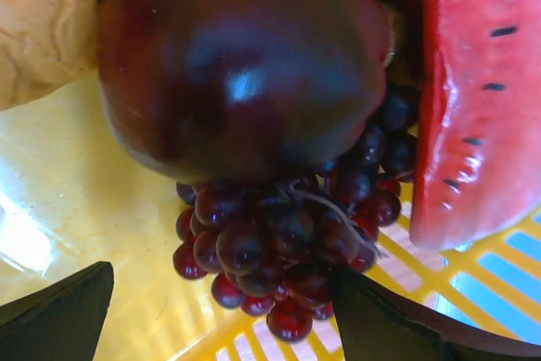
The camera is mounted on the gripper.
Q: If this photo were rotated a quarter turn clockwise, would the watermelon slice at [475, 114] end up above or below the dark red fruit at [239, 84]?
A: Below
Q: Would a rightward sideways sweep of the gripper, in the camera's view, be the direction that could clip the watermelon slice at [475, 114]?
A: Yes
